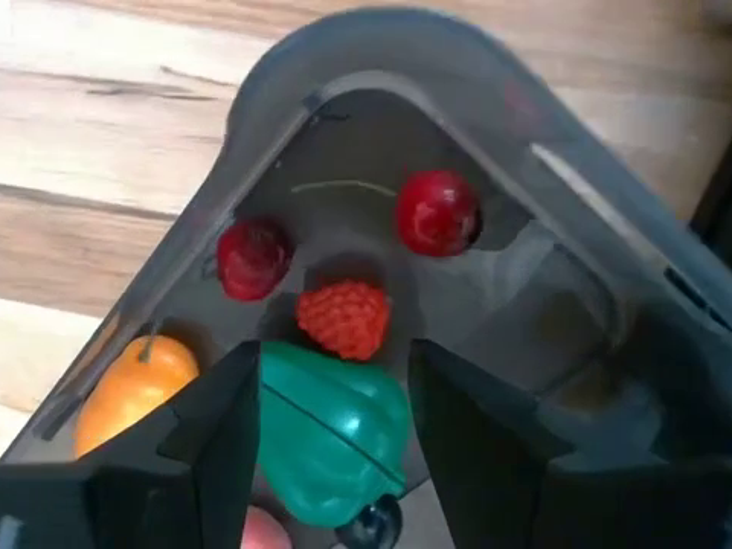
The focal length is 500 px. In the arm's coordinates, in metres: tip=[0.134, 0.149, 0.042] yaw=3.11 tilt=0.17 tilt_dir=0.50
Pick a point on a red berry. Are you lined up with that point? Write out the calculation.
Red berry: at (435, 212)
Where the gripper would land: (350, 292)
Offset right in the image ≈ 0.020 m
Offset up in the image ≈ 0.025 m
Image right, in the arm's axes = (cos(yaw), sin(yaw)) = (cos(3.11), sin(3.11)) = (-1.000, 0.032)
Image up, in the arm's axes = (-sin(yaw), cos(yaw)) = (-0.032, -1.000)
Move = offset right × image right + offset up × image up = 0.020 × (-1.000, 0.032) + 0.025 × (-0.032, -1.000) = (-0.021, -0.024) m
Target = tip + move = (0.134, 0.149) + (-0.021, -0.024) = (0.113, 0.125) m
Length of the move = √((-0.021)² + (-0.024)²) = 0.032 m
Lined up (within 0.02 m)? 0.032 ≥ 0.02, so no
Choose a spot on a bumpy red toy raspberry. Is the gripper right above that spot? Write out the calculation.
Bumpy red toy raspberry: at (343, 311)
Where the gripper would land: (350, 292)
Offset right in the image ≈ -0.001 m
Offset up in the image ≈ -0.005 m
Image right, in the arm's axes = (cos(yaw), sin(yaw)) = (cos(3.11), sin(3.11)) = (-1.000, 0.032)
Image up, in the arm's axes = (-sin(yaw), cos(yaw)) = (-0.032, -1.000)
Move = offset right × image right + offset up × image up = -0.001 × (-1.000, 0.032) + (-0.005) × (-0.032, -1.000) = (0.001, 0.005) m
Target = tip + move = (0.134, 0.149) + (0.001, 0.005) = (0.135, 0.154) m
Length of the move = √(0.001² + 0.005²) = 0.005 m
Lined up (within 0.02 m)? 0.005 < 0.02, so yes
